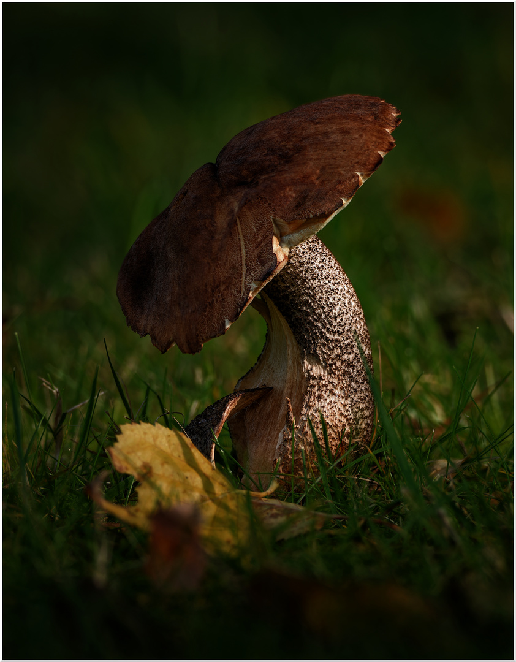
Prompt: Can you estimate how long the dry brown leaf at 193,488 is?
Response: Around 6.9 cm long.

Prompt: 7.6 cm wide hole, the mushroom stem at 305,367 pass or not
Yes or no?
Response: Yes

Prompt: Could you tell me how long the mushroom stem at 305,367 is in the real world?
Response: It's about 8.8 cm long.

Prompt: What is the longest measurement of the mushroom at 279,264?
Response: Approximately 12.3 cm.

